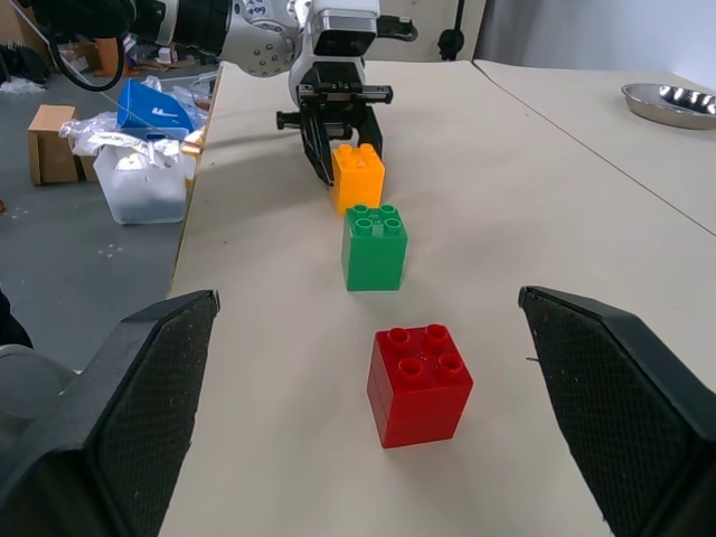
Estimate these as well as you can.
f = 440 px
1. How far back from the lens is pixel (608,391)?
~7.0 cm
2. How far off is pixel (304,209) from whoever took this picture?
~34.8 cm
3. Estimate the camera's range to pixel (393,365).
~17.1 cm
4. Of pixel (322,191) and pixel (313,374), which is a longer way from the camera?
pixel (322,191)
